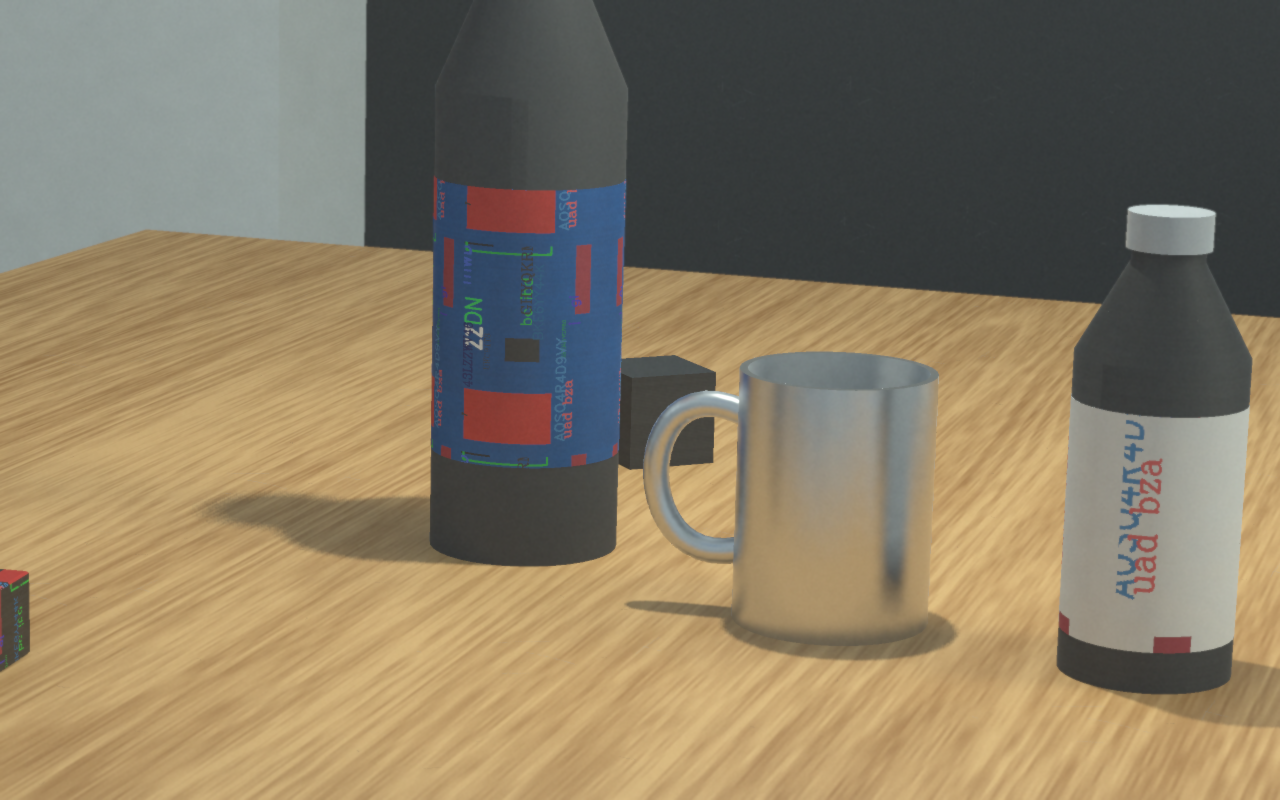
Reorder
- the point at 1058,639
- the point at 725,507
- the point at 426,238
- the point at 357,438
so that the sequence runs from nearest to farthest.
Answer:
the point at 1058,639 < the point at 725,507 < the point at 357,438 < the point at 426,238

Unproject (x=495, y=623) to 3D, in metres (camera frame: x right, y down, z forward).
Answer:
(-0.053, 0.083, 1.156)

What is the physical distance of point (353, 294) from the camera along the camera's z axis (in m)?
1.83

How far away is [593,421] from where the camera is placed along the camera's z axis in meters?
1.24

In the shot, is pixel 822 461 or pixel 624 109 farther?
pixel 624 109

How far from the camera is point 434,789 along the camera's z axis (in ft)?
3.19

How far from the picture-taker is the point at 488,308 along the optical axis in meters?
1.22

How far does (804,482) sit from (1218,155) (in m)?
3.64

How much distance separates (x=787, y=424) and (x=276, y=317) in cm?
67.8

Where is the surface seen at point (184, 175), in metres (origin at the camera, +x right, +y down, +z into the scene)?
(-0.528, -0.260, 3.623)

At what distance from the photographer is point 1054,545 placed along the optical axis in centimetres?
129.3

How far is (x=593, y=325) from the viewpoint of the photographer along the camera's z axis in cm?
122.8

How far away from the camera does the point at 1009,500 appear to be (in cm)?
136.9

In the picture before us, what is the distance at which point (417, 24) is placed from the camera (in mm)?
4181

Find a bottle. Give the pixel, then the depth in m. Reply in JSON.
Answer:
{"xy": [1156, 470], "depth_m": 1.074}

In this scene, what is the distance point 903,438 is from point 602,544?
17.1 cm

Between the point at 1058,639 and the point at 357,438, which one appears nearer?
the point at 1058,639

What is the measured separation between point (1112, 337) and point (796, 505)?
133 millimetres
